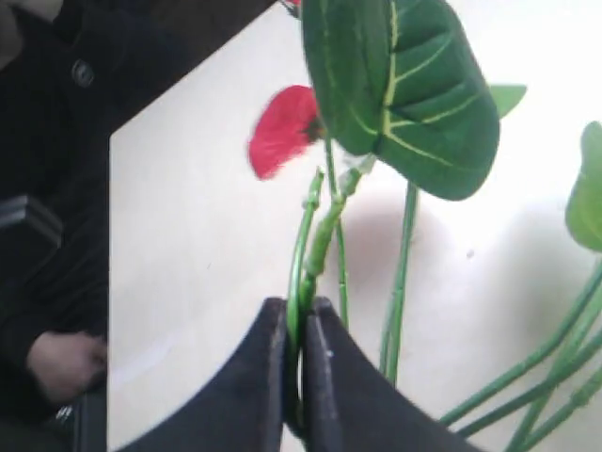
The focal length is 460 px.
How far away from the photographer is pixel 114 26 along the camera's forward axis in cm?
80.4

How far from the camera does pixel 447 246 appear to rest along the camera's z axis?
31.3 centimetres

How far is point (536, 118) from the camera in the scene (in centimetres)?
33.2

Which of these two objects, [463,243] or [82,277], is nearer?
[463,243]

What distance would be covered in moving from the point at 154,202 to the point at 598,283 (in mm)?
440

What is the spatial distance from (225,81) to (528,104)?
15.31 inches

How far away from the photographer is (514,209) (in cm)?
30.4

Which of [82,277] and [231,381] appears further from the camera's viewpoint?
[82,277]

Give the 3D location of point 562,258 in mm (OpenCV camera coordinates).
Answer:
(153, 31, 272)

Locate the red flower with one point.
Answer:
(283, 130)

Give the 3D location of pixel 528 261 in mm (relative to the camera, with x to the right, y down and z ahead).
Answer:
(137, 33, 280)

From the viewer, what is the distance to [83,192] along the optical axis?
850mm

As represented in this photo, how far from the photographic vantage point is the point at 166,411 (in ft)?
1.193

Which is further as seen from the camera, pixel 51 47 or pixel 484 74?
pixel 51 47

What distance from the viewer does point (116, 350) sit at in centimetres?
43.3

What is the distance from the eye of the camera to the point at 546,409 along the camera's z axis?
0.234 m

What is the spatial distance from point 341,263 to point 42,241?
0.207m

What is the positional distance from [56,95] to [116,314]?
49.2cm
